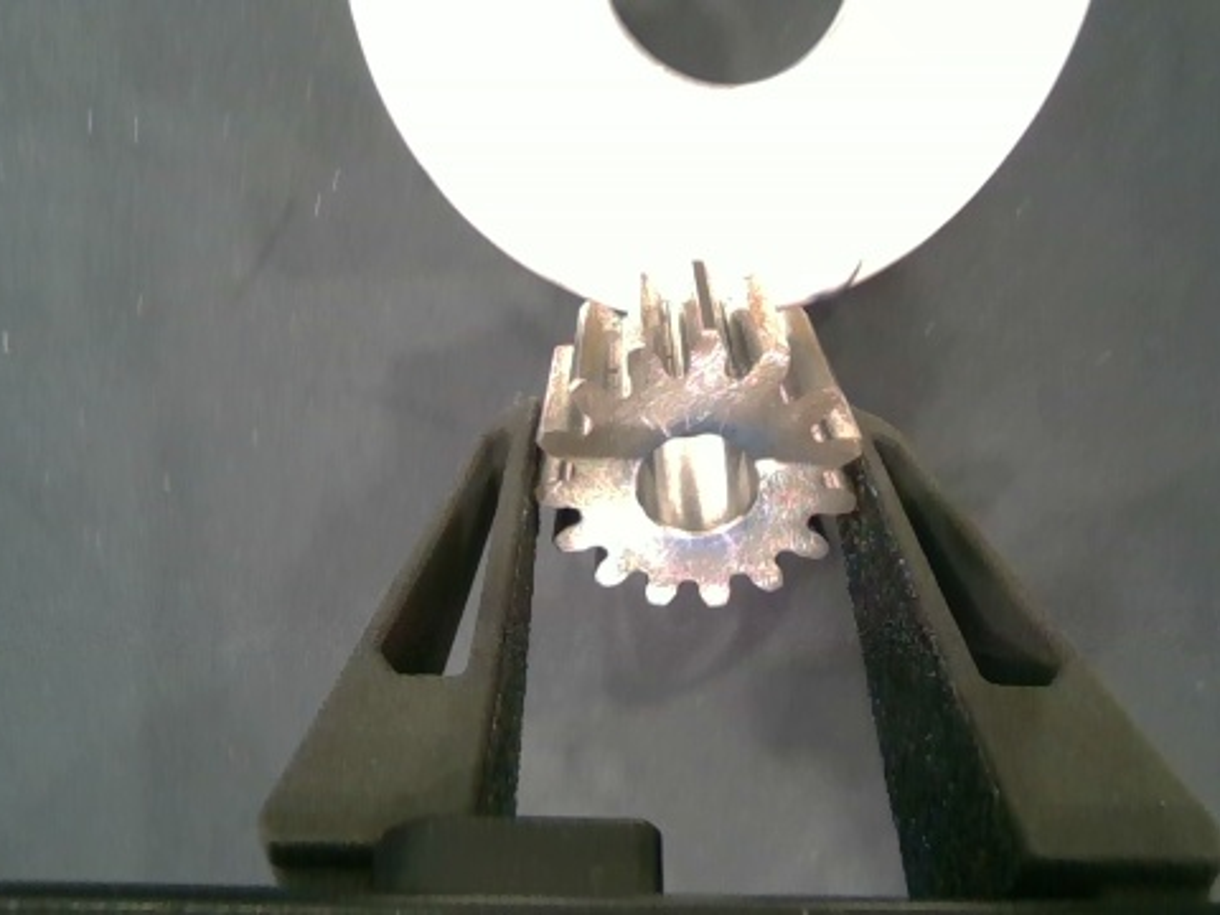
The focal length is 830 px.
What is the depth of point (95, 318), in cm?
17.2
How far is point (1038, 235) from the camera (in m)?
0.18
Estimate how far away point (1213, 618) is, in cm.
23.0
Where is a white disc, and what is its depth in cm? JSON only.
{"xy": [565, 153], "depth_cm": 16.1}
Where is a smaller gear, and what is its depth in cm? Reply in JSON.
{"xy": [679, 410], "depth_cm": 10.0}
